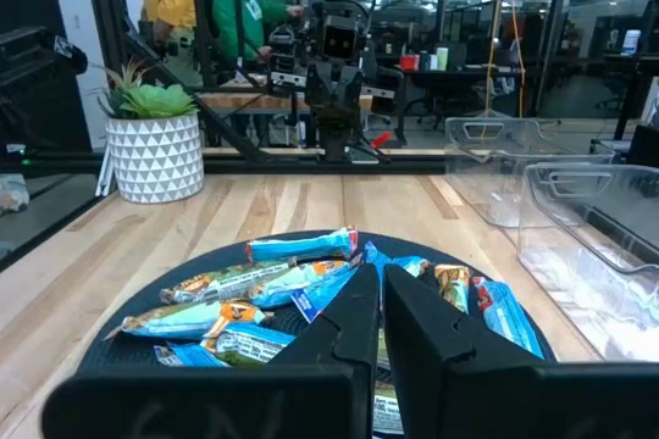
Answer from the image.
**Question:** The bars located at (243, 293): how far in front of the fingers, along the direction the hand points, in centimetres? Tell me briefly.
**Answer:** Something like 22.5 cm.

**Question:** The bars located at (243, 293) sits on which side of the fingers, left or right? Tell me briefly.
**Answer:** Pretty sure it's left.

